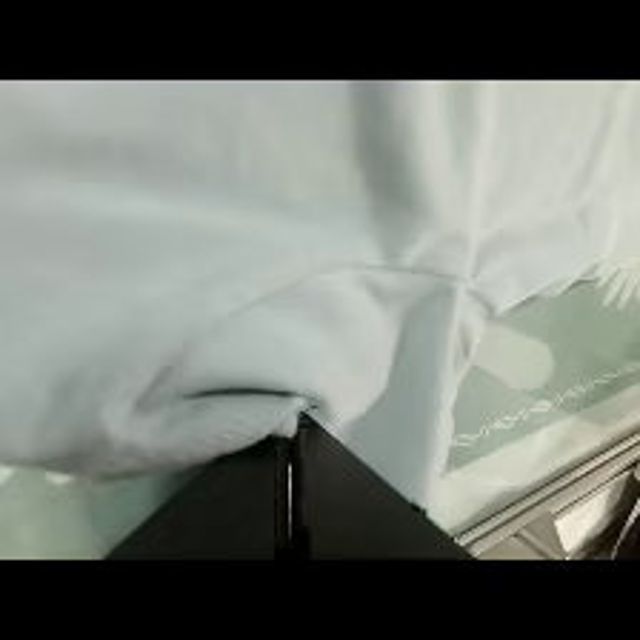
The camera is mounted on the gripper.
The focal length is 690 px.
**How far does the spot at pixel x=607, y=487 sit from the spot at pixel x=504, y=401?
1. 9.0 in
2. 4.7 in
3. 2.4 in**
1.

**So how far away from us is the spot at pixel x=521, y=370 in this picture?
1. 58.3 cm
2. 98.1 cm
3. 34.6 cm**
3.

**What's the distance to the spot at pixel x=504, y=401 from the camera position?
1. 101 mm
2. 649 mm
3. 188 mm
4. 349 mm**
4.

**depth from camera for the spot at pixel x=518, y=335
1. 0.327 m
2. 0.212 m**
1.

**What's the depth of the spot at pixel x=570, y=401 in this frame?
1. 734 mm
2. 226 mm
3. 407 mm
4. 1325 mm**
3.

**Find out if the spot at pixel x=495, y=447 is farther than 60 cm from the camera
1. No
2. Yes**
1.

